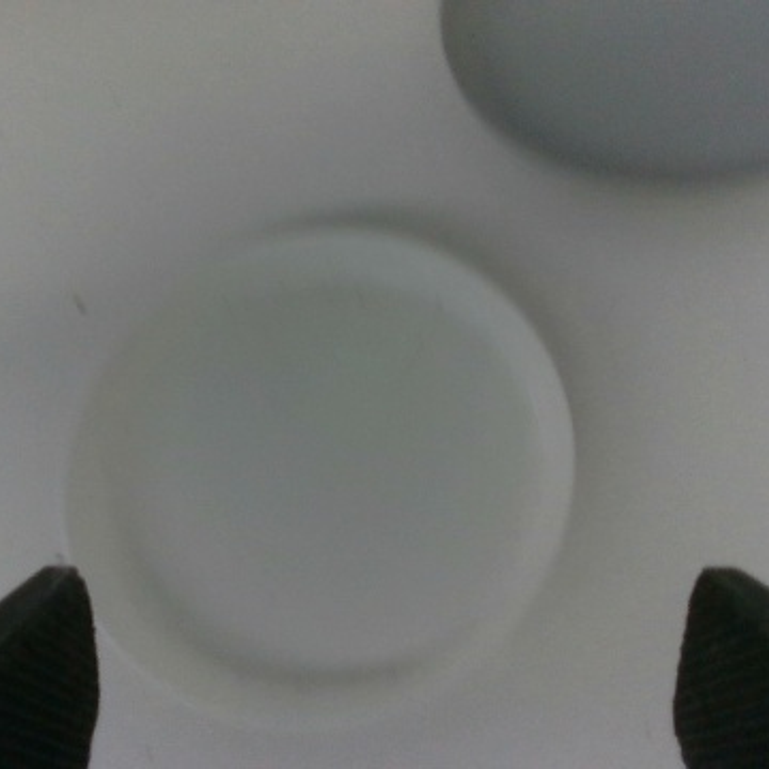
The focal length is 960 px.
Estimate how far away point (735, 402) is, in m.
0.345
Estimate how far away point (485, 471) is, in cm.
34.9
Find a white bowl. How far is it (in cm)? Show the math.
Position in the image: (323, 451)
Opposite edges: (164, 684), (479, 274)
Apparent span = √((479 − 164)² + (684 − 274)²) = 517 px
True span ≈ 18.9 cm
Distance from the camera = focal length × true span / apparent span = 960 × 18.9 / 517 = 35.1 cm
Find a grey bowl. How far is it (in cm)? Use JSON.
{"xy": [684, 75], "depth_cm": 38.3}
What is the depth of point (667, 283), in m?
0.361
